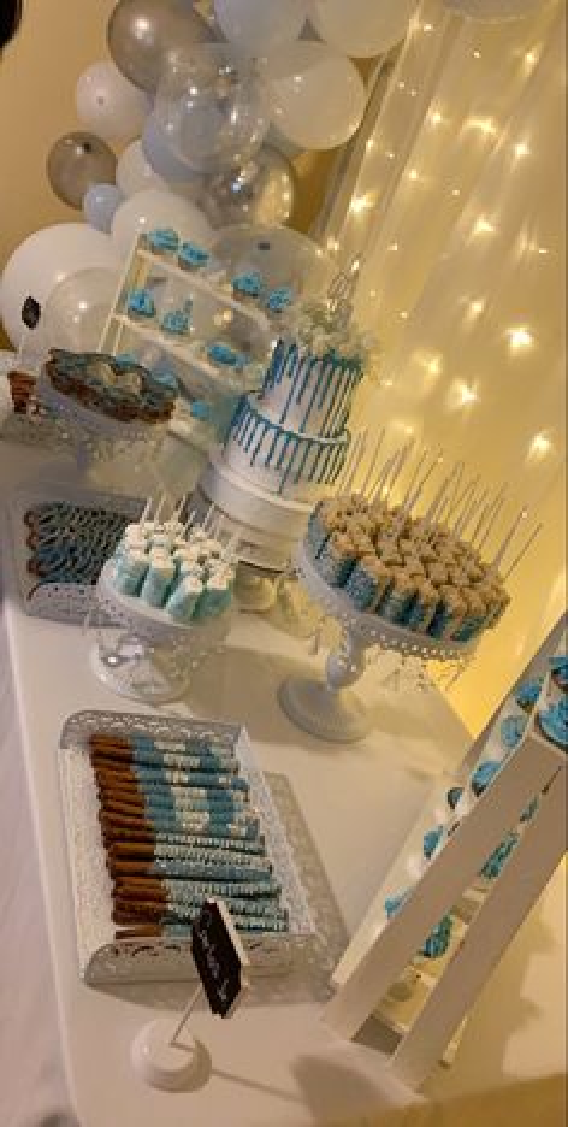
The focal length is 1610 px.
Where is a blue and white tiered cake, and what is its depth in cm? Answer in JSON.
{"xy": [290, 432], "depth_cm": 260.7}
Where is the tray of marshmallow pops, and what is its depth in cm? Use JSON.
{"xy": [169, 569], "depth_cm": 218.1}
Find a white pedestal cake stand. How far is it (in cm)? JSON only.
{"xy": [350, 663], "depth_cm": 237.6}
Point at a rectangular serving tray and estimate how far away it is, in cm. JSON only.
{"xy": [97, 877], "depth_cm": 194.4}
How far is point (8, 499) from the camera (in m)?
2.594
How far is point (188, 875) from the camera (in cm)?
197.4
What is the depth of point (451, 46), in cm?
302.4
